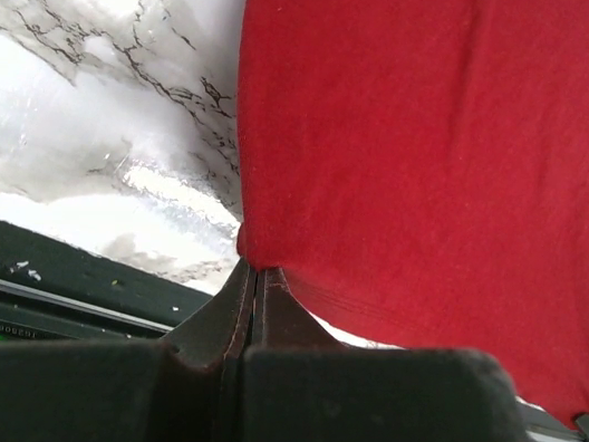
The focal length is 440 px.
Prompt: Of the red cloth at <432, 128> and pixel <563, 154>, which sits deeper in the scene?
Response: It's pixel <563, 154>.

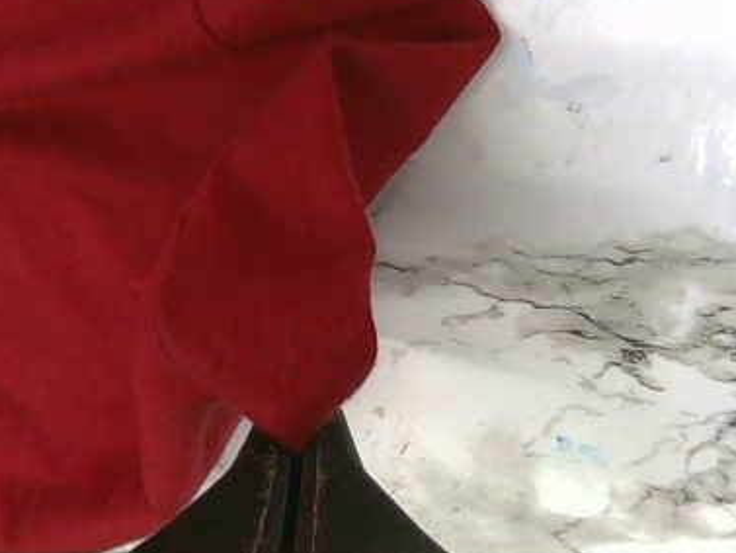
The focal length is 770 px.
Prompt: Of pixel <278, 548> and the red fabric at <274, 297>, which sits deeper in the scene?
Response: It's the red fabric at <274, 297>.

